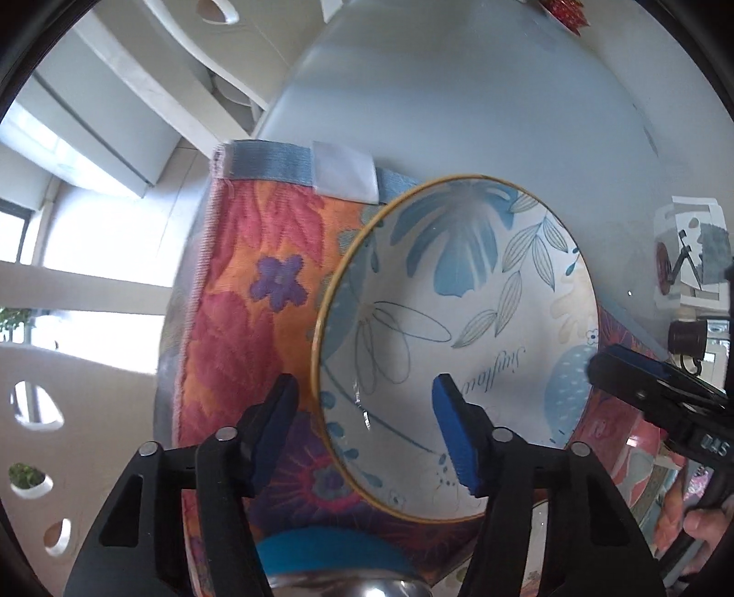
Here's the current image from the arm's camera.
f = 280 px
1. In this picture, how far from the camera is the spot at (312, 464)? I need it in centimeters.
About 13.7 centimeters.
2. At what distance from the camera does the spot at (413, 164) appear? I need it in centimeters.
16.6 centimeters.
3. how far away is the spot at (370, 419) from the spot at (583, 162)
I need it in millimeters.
Close to 372 millimeters.
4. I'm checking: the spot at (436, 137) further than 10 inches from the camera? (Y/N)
N
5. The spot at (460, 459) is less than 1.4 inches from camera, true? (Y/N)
N
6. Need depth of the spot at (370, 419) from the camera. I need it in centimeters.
Roughly 12.1 centimeters from the viewpoint.
